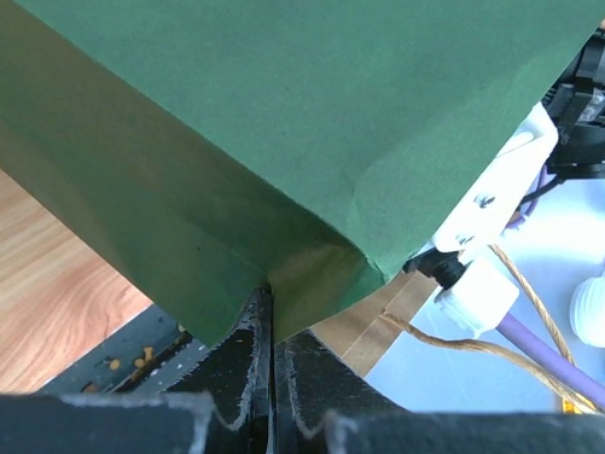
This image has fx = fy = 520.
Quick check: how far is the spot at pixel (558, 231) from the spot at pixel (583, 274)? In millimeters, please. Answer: 97 millimeters
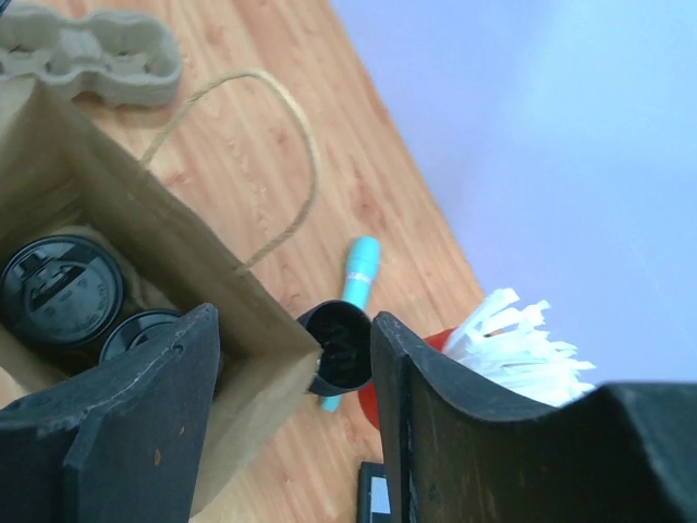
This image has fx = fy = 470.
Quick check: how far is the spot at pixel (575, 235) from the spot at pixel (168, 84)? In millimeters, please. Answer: 562 millimeters
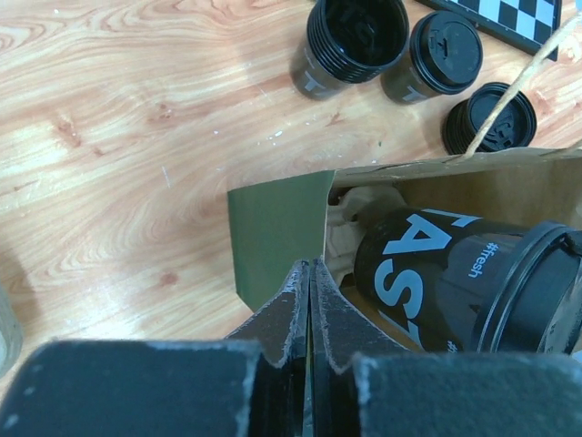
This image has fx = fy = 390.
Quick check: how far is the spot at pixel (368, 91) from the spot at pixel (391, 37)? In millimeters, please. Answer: 117 millimeters
